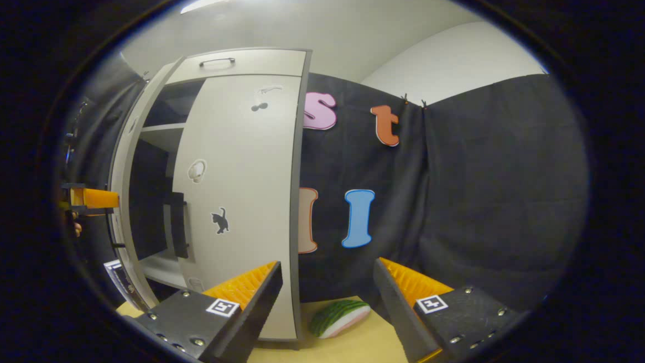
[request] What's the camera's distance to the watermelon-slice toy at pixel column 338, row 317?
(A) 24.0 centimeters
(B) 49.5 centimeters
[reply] (B) 49.5 centimeters
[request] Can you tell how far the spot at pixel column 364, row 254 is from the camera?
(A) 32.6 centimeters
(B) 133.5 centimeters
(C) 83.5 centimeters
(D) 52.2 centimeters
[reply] (C) 83.5 centimeters
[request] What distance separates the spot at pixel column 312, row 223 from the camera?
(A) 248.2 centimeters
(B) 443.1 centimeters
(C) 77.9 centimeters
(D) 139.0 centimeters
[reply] (C) 77.9 centimeters
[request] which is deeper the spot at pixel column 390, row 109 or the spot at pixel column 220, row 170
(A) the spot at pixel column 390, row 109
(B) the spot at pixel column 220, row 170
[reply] (A) the spot at pixel column 390, row 109
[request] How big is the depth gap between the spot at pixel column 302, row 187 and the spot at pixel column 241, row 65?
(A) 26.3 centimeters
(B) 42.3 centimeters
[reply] (B) 42.3 centimeters
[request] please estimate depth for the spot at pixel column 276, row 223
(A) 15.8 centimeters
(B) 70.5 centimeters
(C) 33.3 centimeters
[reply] (C) 33.3 centimeters
